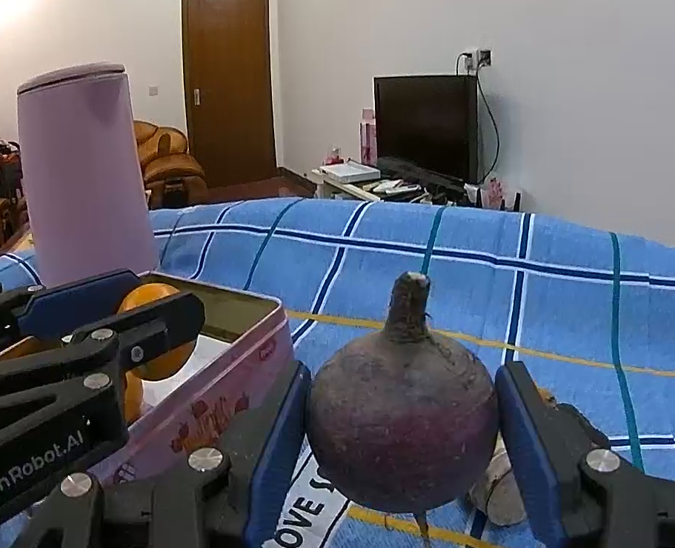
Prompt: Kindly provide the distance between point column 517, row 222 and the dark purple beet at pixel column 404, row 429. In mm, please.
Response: 307 mm

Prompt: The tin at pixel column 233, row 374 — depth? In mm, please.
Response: 241 mm

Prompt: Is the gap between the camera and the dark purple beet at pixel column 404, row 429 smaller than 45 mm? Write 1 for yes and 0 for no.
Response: 0

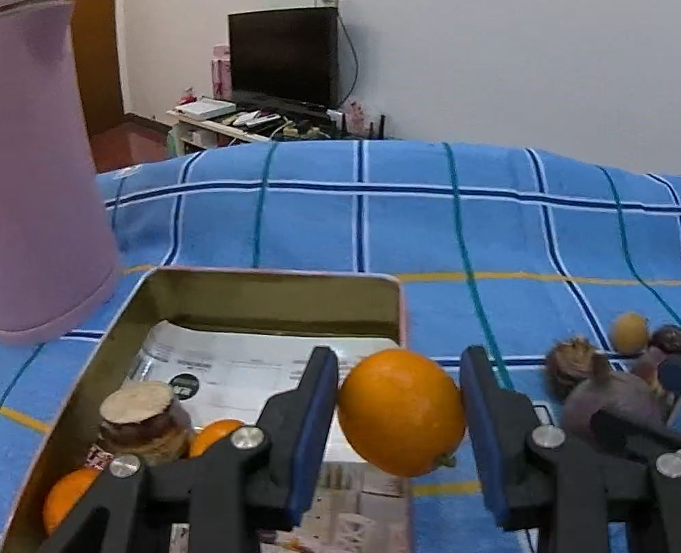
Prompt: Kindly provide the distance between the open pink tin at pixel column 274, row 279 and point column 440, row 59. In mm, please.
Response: 1406 mm

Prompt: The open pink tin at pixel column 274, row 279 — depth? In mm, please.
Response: 226 mm

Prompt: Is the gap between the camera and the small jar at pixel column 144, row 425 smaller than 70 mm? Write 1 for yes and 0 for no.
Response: 0

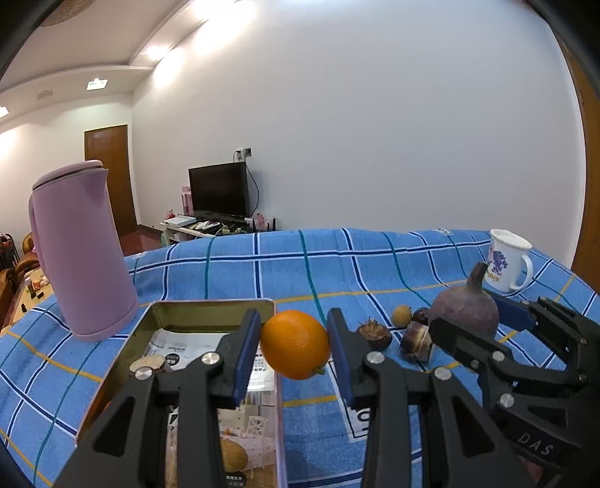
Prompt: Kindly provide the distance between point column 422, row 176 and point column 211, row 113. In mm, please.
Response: 1870 mm

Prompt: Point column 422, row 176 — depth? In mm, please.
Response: 1077 mm

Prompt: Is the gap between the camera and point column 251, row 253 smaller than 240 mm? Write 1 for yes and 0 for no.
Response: 0

